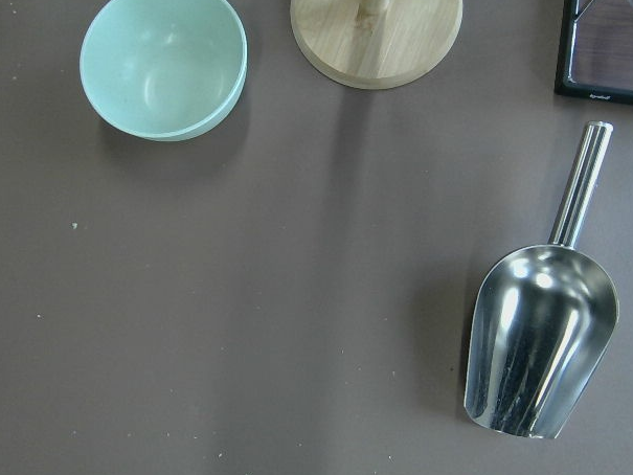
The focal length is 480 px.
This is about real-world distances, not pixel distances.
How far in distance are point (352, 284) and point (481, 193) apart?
13.1cm

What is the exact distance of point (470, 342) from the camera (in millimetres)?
365

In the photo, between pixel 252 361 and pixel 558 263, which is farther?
pixel 252 361

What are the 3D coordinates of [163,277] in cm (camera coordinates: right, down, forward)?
(-13.0, 3.4, 41.0)

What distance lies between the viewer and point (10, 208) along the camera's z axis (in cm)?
42.9

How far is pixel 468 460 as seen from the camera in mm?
372

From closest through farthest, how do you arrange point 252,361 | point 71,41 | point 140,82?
point 252,361 → point 140,82 → point 71,41

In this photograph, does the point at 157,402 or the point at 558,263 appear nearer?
the point at 558,263

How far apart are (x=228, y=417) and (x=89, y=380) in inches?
4.80

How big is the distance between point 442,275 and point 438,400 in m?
0.098

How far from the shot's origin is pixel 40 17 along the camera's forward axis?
455mm

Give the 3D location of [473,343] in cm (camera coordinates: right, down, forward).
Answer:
(11.8, 8.0, 36.4)

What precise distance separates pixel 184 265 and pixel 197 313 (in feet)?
0.139

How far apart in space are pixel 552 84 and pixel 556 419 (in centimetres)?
27.0

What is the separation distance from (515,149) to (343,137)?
144 millimetres

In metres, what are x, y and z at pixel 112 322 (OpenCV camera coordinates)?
(-0.172, 0.072, 0.408)

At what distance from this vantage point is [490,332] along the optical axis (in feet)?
1.190

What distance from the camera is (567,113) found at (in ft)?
1.332

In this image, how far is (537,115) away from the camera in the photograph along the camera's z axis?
0.408m

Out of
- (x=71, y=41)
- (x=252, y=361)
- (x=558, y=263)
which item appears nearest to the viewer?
(x=558, y=263)

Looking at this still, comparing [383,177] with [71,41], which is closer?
[383,177]

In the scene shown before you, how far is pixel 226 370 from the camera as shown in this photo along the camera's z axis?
0.395 metres

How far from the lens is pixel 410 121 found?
41.5cm
